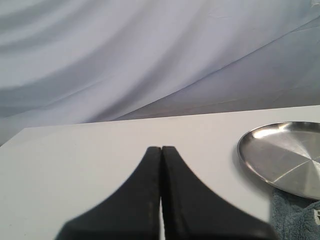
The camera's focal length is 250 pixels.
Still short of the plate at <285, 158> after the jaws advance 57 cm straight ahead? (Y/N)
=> N.
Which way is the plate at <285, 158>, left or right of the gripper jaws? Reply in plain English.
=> Relative to the gripper, the plate at <285, 158> is on the right.
